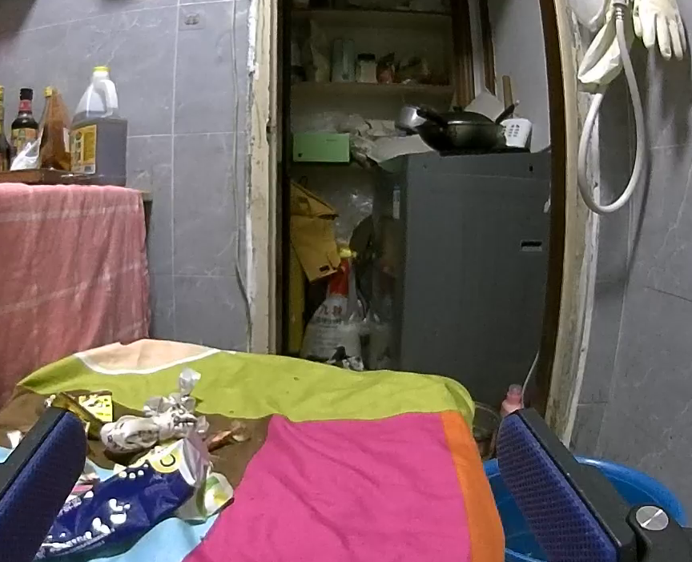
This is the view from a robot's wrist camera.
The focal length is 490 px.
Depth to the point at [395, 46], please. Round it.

84 inches

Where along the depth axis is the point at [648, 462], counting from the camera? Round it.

34 inches

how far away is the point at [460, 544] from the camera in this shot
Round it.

12 inches

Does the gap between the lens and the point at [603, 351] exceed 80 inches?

No

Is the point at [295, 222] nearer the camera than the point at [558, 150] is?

No

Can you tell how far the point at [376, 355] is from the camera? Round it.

69 inches

